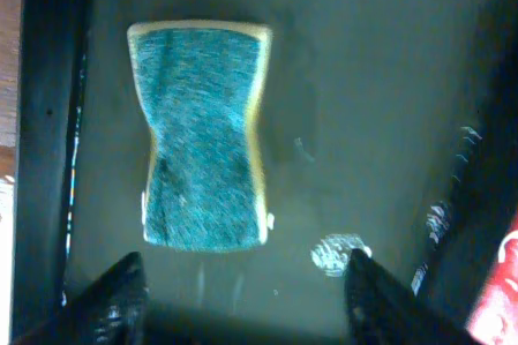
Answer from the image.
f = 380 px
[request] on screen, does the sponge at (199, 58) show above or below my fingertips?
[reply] above
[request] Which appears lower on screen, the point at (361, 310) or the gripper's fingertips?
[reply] the point at (361, 310)
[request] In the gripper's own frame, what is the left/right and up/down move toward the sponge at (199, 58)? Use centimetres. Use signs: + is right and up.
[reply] [-1.8, 3.8]
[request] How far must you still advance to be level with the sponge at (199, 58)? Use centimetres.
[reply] 6.6
